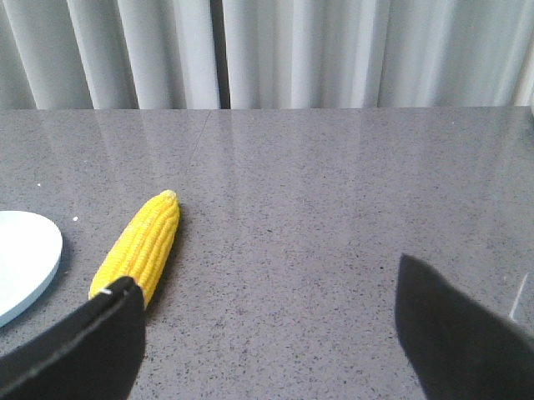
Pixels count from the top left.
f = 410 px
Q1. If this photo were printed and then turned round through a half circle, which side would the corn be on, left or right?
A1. right

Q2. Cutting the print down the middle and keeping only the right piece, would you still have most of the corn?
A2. no

